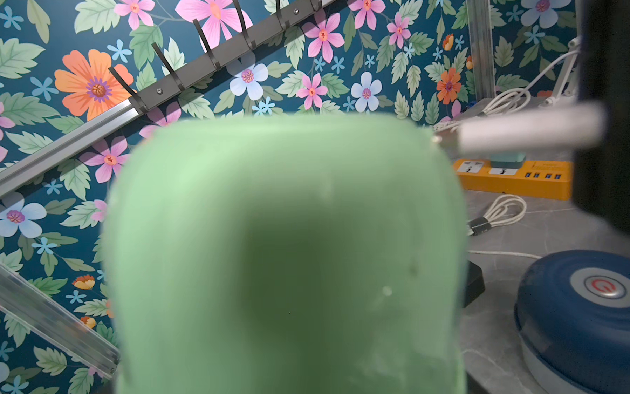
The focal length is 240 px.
1. Need the closer of the point at column 236, row 10 and the point at column 102, row 317 to the camera.
the point at column 236, row 10
2. What is the depth value of the point at column 363, row 61? No need to be exact.
573 millimeters
3. If I'm looking through this camera, how far away is the point at column 65, row 201? No need to be exact.
410 millimeters
4. Find the depth of the point at column 298, row 75. No need to be exact.
522 millimeters
